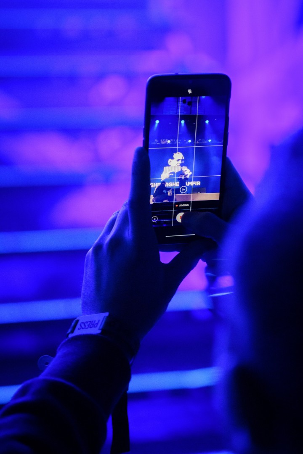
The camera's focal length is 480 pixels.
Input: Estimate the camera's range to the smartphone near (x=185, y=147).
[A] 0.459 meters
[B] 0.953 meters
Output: A
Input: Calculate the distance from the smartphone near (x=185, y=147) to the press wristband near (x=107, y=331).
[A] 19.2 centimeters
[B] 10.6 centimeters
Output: A
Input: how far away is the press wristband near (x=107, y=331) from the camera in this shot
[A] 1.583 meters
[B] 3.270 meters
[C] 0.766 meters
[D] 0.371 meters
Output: D
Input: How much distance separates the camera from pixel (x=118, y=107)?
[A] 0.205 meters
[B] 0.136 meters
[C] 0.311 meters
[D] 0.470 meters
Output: D
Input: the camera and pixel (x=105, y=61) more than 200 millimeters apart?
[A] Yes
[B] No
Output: A
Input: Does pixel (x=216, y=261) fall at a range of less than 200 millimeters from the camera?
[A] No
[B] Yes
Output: A
